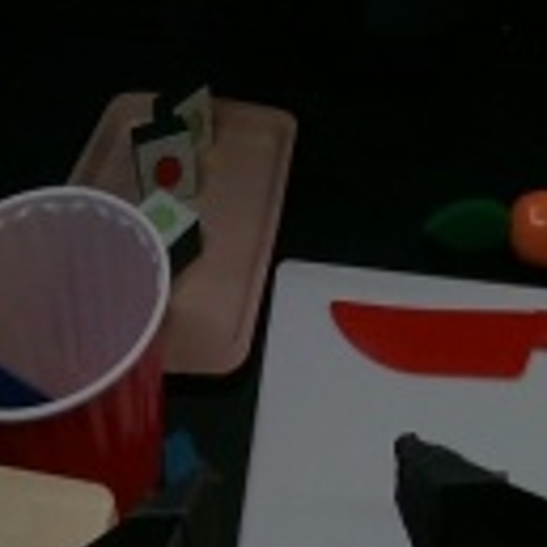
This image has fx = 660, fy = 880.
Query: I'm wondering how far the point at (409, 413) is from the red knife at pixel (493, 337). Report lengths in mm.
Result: 67
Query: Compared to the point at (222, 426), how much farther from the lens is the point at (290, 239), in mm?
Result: 85
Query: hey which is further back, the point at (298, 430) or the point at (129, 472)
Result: point at (298, 430)
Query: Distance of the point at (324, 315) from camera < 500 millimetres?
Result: Yes.
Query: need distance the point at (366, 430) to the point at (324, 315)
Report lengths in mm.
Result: 66
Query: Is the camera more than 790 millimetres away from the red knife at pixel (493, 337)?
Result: No.
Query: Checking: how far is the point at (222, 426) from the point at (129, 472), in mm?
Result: 92
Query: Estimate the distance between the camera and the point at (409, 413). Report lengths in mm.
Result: 326
